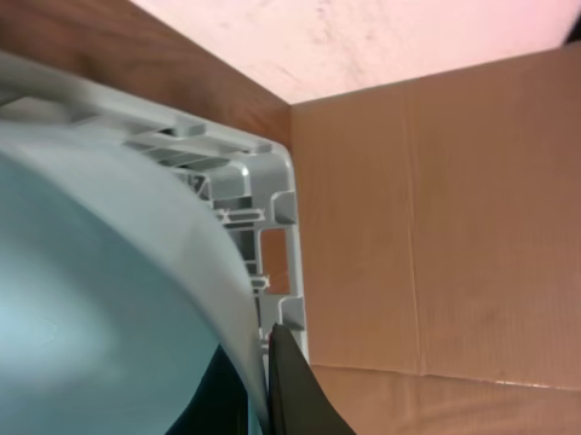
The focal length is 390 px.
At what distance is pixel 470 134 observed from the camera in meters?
0.529

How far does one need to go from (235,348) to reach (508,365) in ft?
1.759

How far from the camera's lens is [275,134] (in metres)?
0.573

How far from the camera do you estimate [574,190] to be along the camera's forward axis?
1.579ft

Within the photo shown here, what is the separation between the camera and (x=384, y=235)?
571 millimetres

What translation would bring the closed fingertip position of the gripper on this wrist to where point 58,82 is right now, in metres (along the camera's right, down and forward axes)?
(-0.084, -0.088, 0.053)

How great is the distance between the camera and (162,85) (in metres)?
0.354

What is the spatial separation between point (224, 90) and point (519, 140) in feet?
1.208

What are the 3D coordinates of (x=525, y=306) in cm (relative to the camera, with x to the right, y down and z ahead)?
(28.6, 10.9, 50.0)

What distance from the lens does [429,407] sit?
21.35 inches

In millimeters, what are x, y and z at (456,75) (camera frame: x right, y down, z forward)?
(220, -189, 537)

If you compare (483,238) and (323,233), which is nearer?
(483,238)

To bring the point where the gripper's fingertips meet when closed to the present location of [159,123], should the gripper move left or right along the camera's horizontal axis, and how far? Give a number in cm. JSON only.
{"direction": "left", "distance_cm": 6.3}

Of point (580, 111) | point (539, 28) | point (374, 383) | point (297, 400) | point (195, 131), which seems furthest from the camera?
point (374, 383)

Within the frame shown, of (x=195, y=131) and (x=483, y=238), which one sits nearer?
(x=195, y=131)

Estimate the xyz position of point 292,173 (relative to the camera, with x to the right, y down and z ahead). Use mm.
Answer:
(1, -39, 346)

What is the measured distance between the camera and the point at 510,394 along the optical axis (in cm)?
50.5

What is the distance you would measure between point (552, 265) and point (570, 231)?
0.145 ft

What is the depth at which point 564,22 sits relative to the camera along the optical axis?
0.441m

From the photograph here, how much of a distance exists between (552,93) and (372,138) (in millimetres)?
219

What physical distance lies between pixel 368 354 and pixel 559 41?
0.463 metres

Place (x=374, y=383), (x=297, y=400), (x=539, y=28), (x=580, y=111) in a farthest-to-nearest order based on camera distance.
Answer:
(x=374, y=383)
(x=580, y=111)
(x=539, y=28)
(x=297, y=400)

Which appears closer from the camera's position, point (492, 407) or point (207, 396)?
point (207, 396)

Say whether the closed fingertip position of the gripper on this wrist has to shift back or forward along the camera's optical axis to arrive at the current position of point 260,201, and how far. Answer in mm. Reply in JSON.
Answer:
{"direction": "forward", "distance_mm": 256}

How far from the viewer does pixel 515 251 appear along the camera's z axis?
505mm

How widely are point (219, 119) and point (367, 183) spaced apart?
24.6 cm

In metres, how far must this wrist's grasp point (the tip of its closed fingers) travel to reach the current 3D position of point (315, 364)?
0.552
